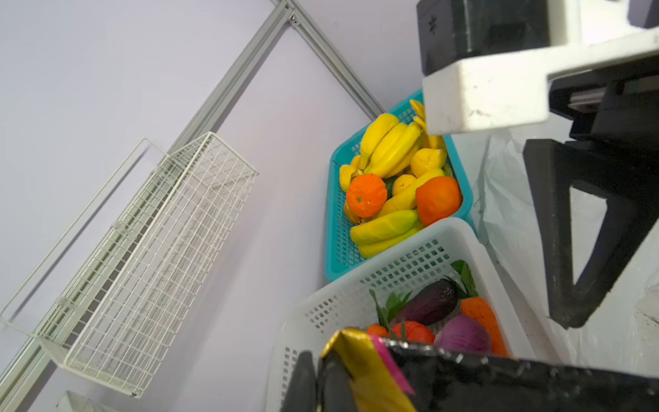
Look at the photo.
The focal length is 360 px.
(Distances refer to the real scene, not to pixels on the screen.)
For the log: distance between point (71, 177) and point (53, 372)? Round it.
Around 0.22 meters.
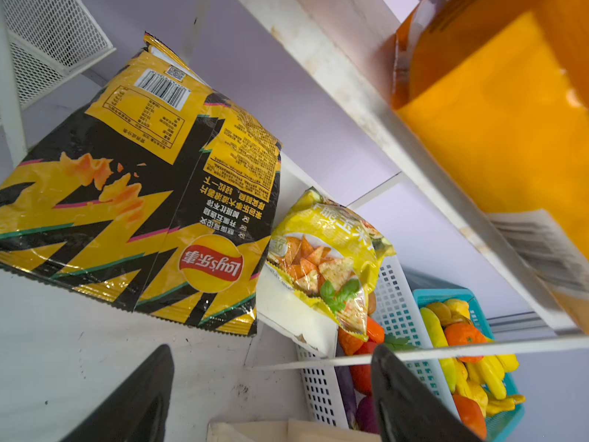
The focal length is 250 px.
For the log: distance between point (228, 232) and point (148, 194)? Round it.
Around 0.07 meters.
